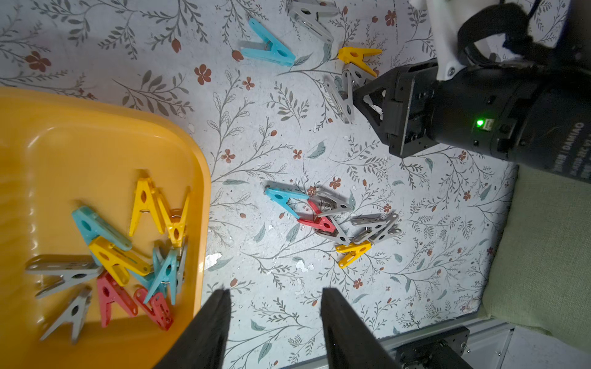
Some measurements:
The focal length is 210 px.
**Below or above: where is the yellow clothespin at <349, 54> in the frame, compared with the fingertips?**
Above

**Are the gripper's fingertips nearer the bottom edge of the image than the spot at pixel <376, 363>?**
No

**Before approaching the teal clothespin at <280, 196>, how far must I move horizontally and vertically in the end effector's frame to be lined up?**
0.1cm left, 4.0cm down

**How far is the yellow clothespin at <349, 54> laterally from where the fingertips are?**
8.1cm right

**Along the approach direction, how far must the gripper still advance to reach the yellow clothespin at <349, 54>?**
Approx. 21.7cm

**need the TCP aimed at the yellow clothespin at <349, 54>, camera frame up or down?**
Up

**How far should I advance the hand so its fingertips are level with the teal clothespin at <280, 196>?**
Approx. 15.7cm

